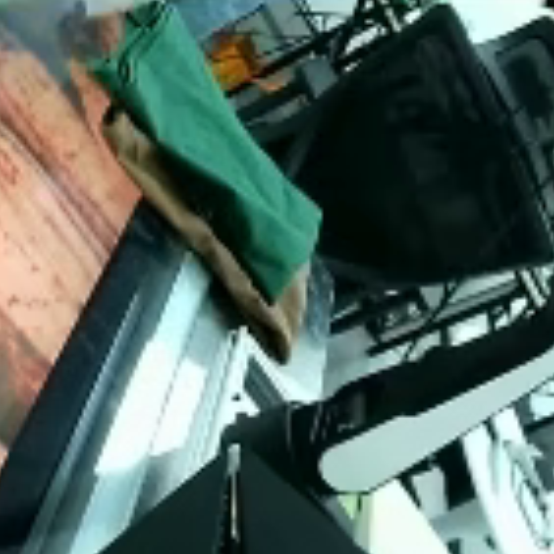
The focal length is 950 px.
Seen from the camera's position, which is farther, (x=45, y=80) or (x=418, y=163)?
(x=418, y=163)

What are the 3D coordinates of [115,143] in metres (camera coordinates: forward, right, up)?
(0.892, -0.152, 0.126)

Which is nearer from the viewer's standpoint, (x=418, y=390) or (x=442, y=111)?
(x=418, y=390)

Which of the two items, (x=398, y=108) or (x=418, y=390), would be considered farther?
(x=398, y=108)

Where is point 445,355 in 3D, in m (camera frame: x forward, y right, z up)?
(0.766, 0.136, -0.064)

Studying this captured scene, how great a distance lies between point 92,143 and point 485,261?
106.9 cm

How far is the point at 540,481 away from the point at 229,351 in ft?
4.29

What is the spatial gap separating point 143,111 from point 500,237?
0.99 metres

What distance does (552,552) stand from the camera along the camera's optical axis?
1.95 meters

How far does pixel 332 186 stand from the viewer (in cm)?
184.6

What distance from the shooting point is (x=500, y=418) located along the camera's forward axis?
1967 millimetres

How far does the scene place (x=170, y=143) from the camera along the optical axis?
3.046 feet

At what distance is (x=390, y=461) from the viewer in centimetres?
76.9

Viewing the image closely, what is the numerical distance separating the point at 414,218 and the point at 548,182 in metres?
0.25

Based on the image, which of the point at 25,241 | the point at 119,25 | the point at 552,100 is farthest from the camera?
the point at 552,100

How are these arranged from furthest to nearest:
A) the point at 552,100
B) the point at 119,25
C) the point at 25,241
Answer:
the point at 552,100 → the point at 119,25 → the point at 25,241

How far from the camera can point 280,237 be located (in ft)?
3.37

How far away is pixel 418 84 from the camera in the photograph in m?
1.72

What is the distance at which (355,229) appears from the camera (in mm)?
1869

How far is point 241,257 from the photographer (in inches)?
39.78

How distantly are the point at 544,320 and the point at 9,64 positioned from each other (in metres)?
0.48

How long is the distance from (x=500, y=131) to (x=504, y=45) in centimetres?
15.1

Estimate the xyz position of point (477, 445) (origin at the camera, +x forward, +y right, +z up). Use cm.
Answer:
(175.7, 37.2, -31.5)
